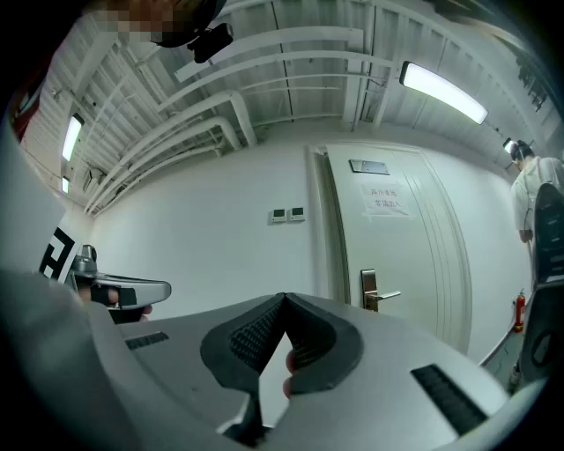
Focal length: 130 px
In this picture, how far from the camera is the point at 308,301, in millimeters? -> 84 millimeters
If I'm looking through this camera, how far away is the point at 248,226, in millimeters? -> 832 millimeters
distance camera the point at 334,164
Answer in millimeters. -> 829 millimeters
